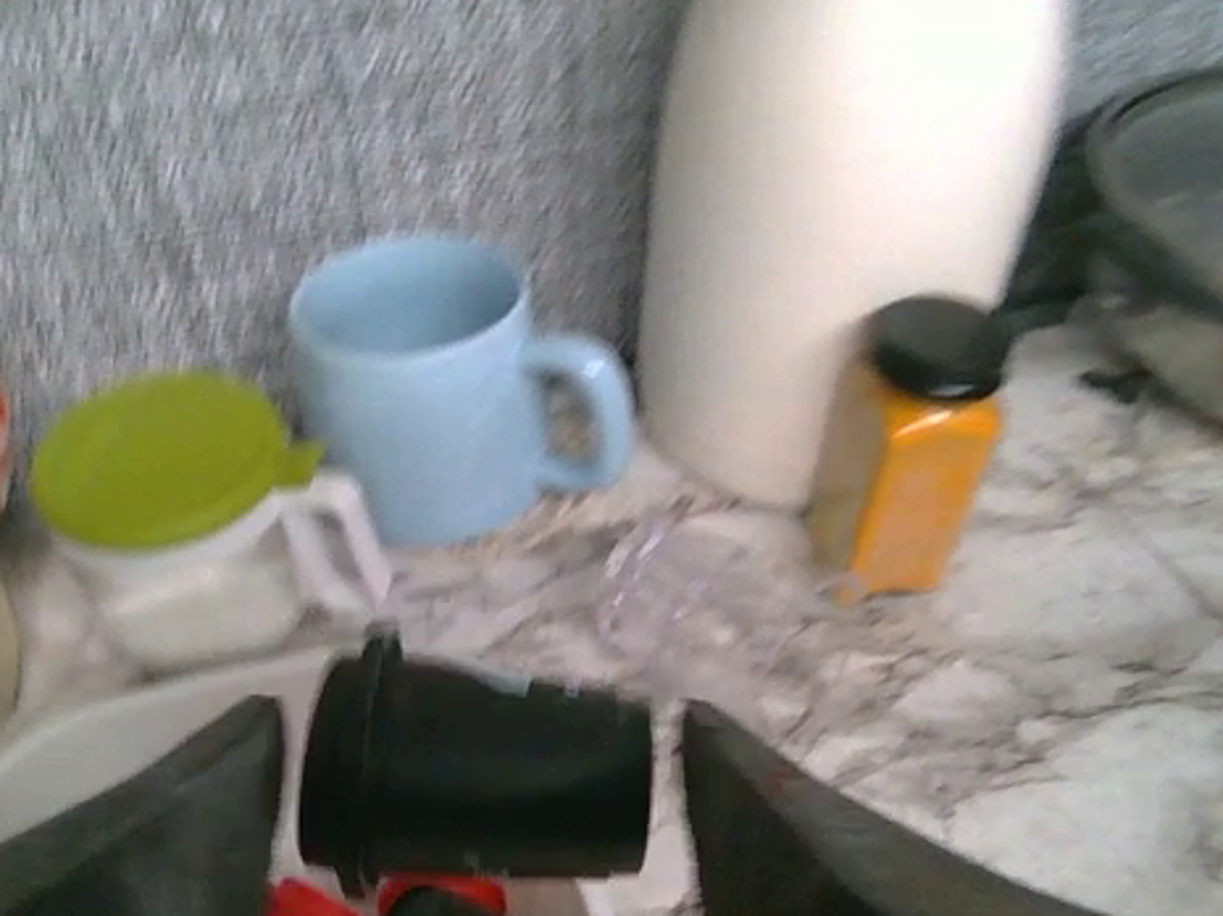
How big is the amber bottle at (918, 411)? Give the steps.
Physical size ≈ 10.9 cm
Endpoints: (857, 595), (955, 301)
Size in pixels = √((955 − 857)² + (595 − 301)²) = 310 px
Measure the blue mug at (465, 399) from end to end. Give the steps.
Physical size ≈ 11.9 cm
Endpoints: (400, 238), (512, 517)
Size in pixels = √((512 − 400)² + (517 − 238)²) = 301 px
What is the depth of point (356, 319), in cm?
40.6
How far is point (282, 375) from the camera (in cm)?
47.7
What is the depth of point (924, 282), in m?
0.344
